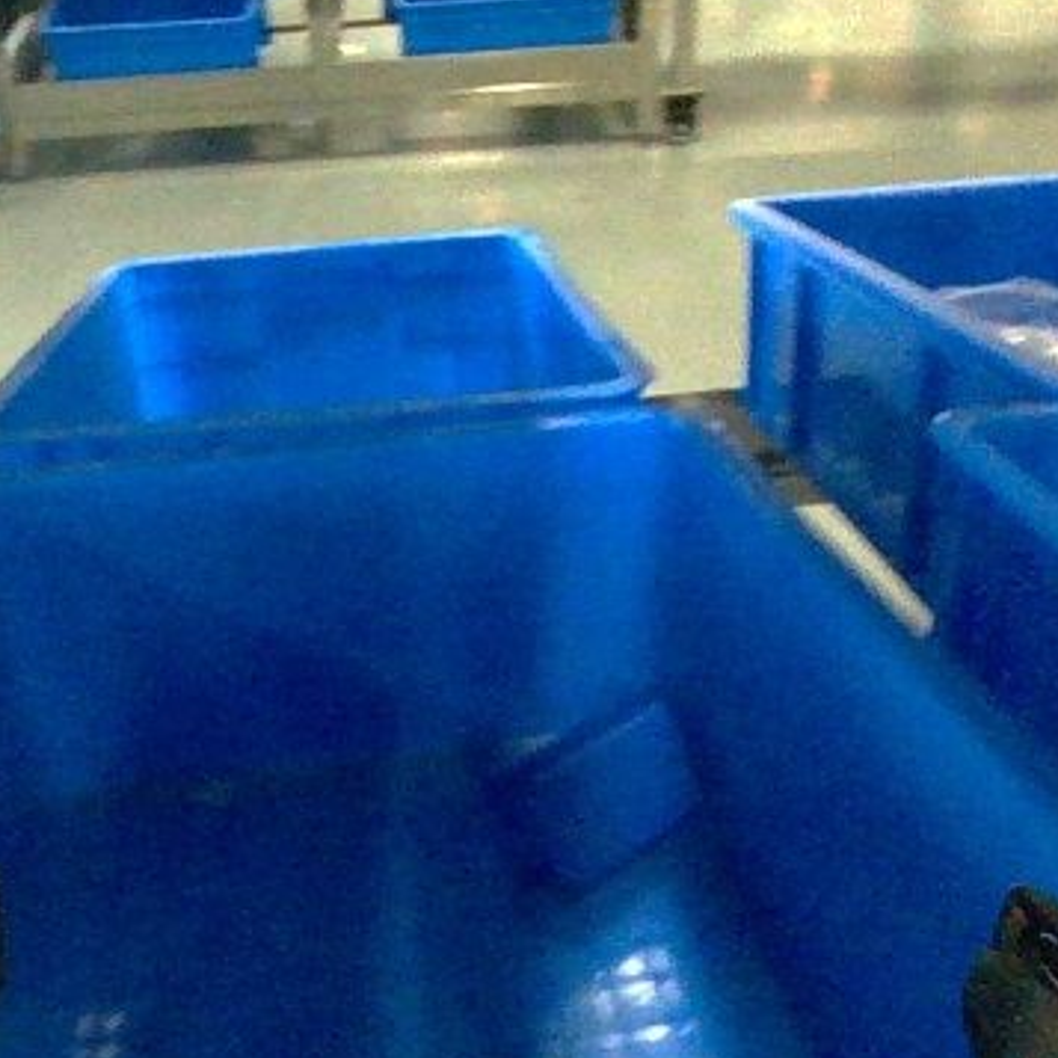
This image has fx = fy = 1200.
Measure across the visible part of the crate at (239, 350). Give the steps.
Actual span: about 32.2 cm
Opposite edges: (14, 371), (601, 317)
Span in the image = sqrt((601 - 14)^2 + (371 - 317)^2) = 589 px
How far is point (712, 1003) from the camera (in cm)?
41.7
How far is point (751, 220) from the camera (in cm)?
86.3
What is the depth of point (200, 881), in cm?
49.6
